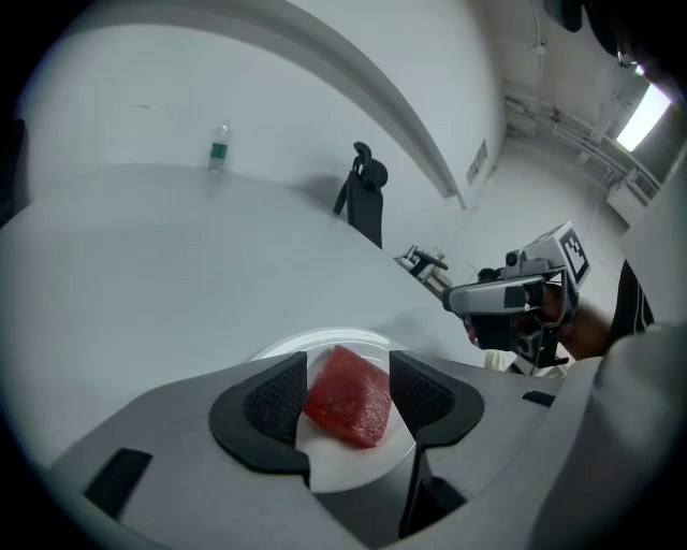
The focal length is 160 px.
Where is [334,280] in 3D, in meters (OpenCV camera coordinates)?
(-0.020, 0.012, 0.249)

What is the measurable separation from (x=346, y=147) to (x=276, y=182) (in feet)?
1.443

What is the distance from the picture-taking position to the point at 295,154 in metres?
0.680

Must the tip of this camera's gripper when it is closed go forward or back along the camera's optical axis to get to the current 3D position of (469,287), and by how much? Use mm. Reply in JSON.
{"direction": "forward", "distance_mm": 19}

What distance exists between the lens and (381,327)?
0.208 m

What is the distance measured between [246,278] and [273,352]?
0.332 feet

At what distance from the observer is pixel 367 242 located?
506 millimetres

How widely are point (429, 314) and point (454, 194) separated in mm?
2168

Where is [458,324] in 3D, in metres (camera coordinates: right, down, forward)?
(0.252, 0.117, 0.317)

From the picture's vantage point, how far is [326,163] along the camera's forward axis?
80.2 centimetres

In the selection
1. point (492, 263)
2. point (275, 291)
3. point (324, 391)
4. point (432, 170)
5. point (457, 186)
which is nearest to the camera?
point (324, 391)

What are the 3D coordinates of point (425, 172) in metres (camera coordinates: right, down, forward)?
(0.729, -0.943, 1.288)

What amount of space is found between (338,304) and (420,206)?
1.778 meters

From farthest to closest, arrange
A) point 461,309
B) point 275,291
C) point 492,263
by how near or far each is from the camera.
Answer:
point 492,263, point 275,291, point 461,309

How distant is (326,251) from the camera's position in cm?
32.3

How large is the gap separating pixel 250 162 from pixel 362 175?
51.3 centimetres

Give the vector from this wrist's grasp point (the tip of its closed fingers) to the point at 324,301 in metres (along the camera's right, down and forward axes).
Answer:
(-0.036, -0.018, 0.091)

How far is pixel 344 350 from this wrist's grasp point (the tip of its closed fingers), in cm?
3.5

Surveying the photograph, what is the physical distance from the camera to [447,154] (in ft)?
3.427

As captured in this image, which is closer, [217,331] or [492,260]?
[217,331]

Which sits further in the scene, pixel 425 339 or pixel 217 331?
pixel 425 339

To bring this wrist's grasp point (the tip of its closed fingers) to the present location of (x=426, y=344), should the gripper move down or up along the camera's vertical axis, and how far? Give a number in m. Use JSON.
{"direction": "down", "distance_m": 0.052}

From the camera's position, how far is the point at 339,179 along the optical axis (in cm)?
91.3

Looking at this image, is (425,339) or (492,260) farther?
(492,260)

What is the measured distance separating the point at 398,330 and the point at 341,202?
565 mm

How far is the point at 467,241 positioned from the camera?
6.851ft

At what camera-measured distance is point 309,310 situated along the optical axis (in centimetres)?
17.7
